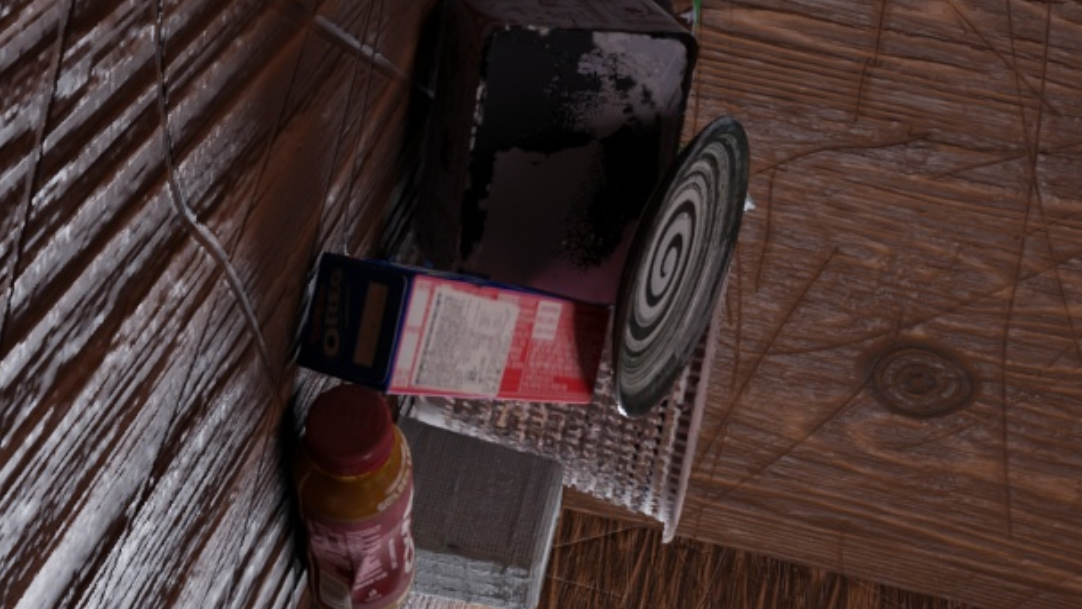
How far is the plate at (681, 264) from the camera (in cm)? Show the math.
Endpoints: (727, 117), (627, 415)
Actual size ≈ 17.8 cm
Size in pixels = √((727 - 627)² + (415 - 117)²) = 314 px
Focal length ≈ 1640 px
Distance = focal length · actual size / size in pixels = 1640 · 17.8 / 314 = 93.0 cm
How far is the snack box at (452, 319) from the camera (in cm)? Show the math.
Endpoints: (303, 313), (600, 366)
Actual size ≈ 15.0 cm
Size in pixels = √((600 - 303)² + (366 - 313)²) = 302 px
Distance = focal length · actual size / size in pixels = 1640 · 15.0 / 302 = 81.5 cm
